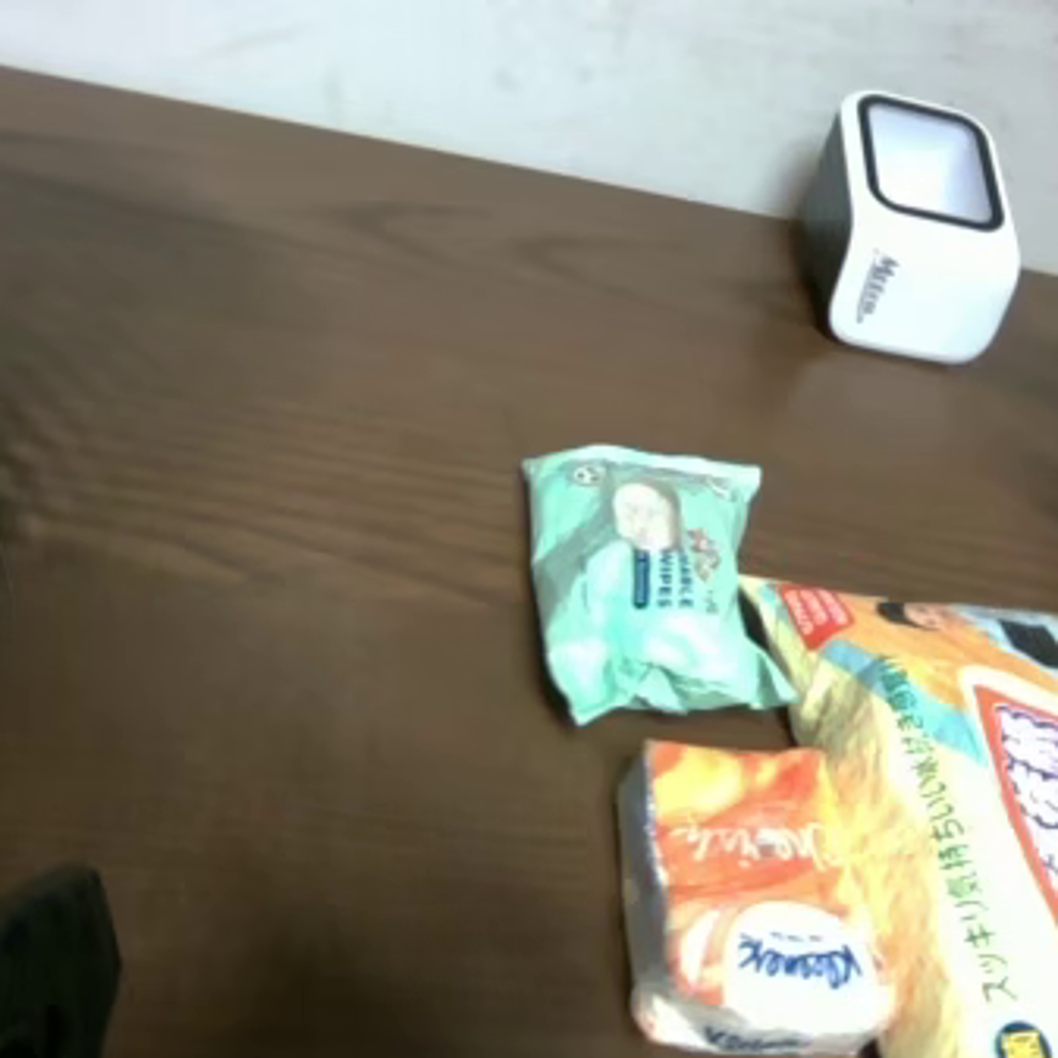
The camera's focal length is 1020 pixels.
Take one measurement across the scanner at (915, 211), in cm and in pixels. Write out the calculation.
Physical size ≈ 12.6 cm
Edge pixels: (884, 354), (939, 108)
Apparent size = √((939 − 884)² + (354 − 108)²) = 252 px
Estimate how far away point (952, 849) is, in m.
0.228
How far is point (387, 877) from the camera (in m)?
0.243
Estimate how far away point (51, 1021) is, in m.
0.084
